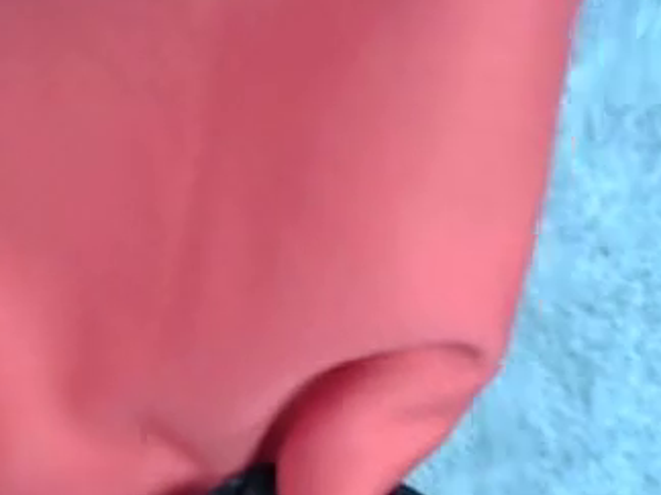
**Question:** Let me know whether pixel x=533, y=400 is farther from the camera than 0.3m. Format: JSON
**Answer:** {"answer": false}

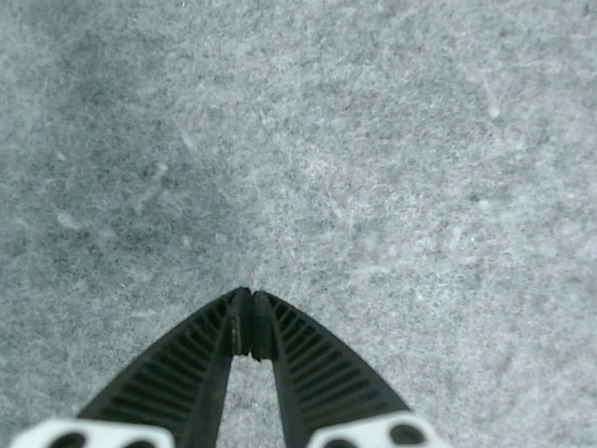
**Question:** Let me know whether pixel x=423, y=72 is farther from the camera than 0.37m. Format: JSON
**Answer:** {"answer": false}

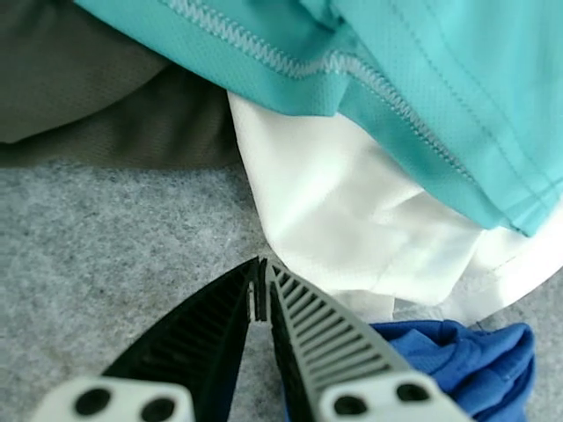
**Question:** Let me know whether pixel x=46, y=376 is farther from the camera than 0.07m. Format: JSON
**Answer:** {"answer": true}

